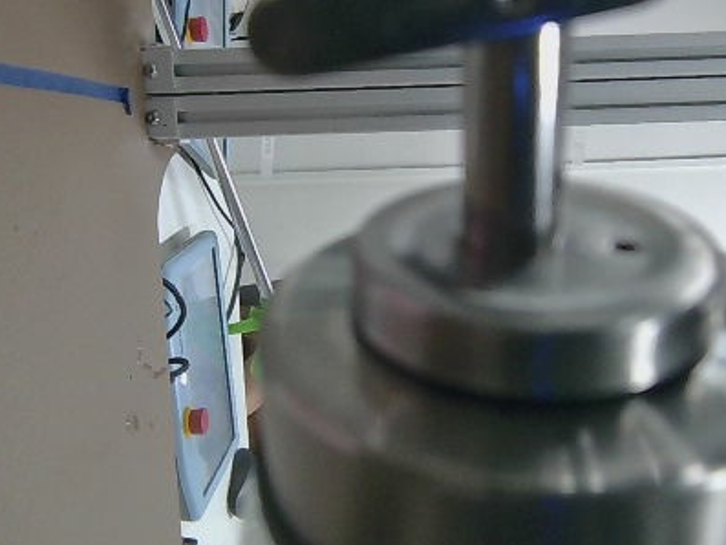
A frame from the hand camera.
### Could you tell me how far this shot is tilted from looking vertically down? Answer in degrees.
85

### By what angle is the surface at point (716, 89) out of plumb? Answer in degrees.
2

